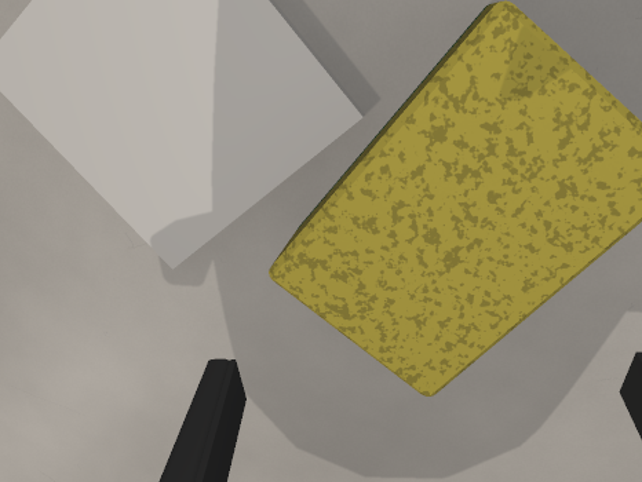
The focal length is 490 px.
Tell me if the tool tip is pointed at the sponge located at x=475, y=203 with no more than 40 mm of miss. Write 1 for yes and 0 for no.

1

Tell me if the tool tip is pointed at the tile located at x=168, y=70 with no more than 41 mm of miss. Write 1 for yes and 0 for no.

0

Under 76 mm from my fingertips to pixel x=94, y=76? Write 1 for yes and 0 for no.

0

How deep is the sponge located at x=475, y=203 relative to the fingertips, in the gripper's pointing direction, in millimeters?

About 43 mm.

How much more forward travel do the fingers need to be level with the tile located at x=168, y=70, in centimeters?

Around 9.1 cm to go.

